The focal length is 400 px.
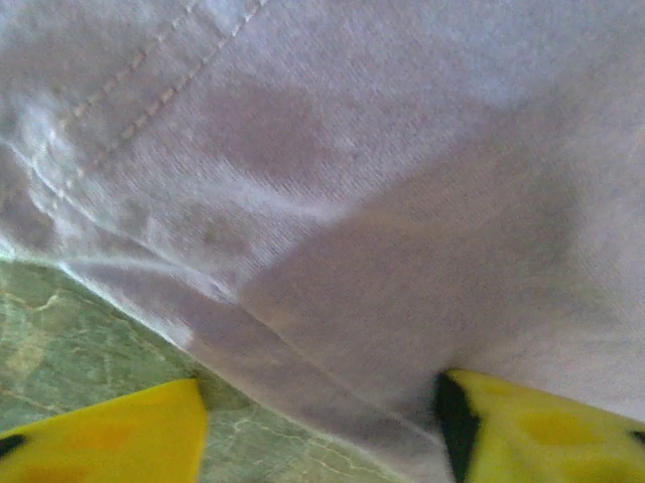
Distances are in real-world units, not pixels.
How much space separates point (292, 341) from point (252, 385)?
14 mm

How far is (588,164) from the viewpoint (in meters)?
0.070

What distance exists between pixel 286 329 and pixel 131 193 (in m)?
0.039

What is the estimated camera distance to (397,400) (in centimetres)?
8.8

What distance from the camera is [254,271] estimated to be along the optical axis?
0.242ft

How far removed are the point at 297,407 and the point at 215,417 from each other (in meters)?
0.021

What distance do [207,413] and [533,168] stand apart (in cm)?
8.7

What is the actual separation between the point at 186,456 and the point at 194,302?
0.033 metres

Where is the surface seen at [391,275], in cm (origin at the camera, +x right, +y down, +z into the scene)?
(1.4, 0.6, 7.7)

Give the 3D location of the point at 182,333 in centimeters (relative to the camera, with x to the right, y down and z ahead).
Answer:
(-2.7, 1.8, 7.8)

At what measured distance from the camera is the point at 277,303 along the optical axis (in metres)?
0.077

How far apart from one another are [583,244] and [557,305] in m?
0.014

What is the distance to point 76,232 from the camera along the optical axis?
0.248 feet

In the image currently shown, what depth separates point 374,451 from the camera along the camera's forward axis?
9.1 centimetres

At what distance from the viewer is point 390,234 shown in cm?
7.4

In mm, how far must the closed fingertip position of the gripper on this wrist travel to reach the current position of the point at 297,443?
14

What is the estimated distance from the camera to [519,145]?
0.231 ft

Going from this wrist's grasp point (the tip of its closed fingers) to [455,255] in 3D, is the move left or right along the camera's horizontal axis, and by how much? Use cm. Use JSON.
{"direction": "right", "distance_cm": 2.6}

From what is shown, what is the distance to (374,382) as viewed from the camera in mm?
85

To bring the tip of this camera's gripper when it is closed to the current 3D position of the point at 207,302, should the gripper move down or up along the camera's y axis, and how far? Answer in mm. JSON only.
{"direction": "up", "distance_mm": 23}

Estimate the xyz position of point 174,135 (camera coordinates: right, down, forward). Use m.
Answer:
(-0.025, -0.019, 0.070)

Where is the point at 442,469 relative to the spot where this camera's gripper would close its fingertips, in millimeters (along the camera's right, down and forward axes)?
(29, 21, 2)
